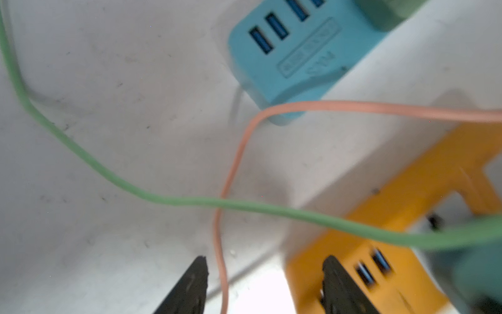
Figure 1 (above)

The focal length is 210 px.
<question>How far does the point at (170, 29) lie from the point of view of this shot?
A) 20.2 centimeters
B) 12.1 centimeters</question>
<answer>B</answer>
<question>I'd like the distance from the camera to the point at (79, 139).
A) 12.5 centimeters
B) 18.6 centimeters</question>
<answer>A</answer>
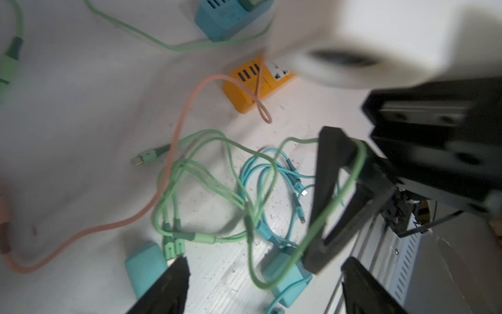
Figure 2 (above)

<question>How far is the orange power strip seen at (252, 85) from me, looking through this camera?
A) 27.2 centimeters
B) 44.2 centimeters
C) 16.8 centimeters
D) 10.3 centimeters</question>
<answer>A</answer>
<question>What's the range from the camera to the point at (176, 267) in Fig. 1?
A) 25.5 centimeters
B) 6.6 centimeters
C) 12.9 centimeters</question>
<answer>C</answer>
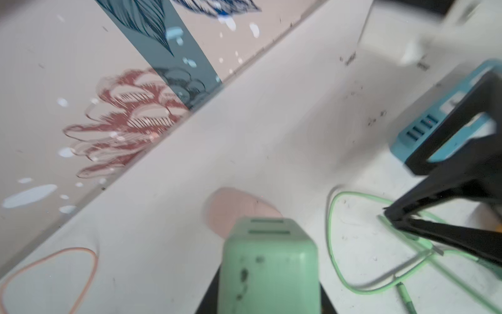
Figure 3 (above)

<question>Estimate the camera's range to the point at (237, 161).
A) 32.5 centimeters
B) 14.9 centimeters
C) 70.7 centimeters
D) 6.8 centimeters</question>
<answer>A</answer>
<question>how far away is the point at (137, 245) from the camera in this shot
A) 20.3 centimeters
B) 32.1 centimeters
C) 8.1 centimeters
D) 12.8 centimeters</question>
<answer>B</answer>
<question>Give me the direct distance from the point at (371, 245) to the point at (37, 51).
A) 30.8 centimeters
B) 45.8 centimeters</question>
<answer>B</answer>
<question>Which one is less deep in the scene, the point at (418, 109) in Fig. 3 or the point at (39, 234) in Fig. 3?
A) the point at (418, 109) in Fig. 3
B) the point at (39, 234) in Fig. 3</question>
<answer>A</answer>
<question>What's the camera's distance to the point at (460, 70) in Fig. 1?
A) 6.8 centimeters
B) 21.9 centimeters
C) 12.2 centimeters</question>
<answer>C</answer>
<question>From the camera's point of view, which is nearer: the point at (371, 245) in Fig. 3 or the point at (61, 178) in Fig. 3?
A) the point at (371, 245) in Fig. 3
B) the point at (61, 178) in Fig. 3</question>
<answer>A</answer>
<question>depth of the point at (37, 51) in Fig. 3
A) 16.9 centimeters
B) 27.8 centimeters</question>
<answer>B</answer>
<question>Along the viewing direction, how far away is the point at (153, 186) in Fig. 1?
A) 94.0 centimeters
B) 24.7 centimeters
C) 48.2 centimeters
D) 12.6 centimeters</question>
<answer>D</answer>
